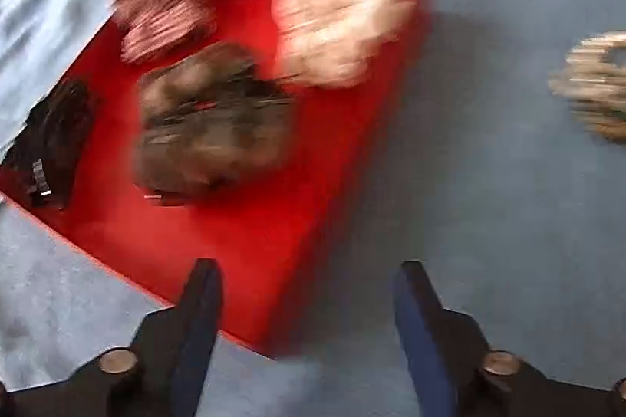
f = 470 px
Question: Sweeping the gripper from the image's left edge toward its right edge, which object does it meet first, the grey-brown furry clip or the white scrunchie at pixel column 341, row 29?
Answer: the grey-brown furry clip

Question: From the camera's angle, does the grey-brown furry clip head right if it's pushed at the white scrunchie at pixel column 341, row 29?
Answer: yes

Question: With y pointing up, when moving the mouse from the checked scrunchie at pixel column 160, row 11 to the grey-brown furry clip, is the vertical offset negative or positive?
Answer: negative

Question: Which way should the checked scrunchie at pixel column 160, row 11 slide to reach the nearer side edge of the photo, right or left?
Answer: left

